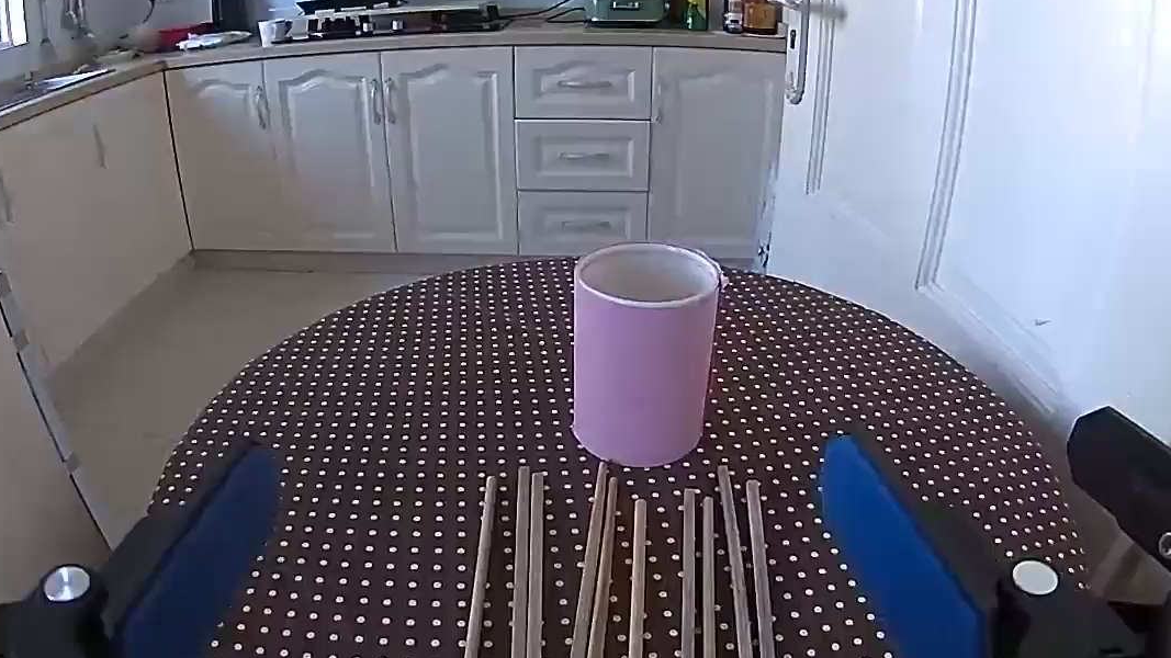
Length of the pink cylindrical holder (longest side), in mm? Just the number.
128
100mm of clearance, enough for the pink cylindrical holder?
Yes.
